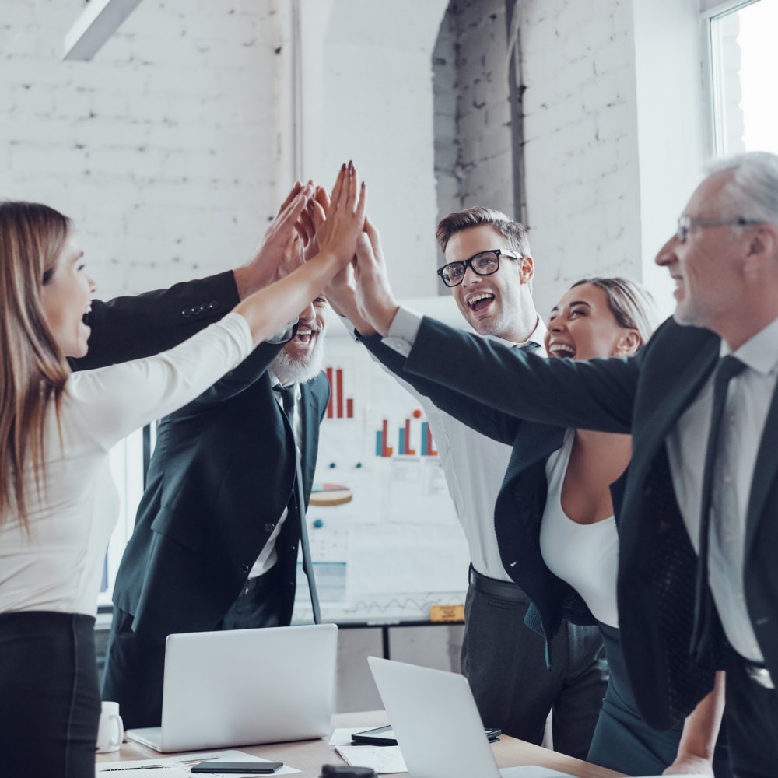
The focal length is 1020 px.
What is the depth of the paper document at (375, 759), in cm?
182.1
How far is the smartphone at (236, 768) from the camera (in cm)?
173.4
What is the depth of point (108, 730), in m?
1.92
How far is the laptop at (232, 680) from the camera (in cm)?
190.6
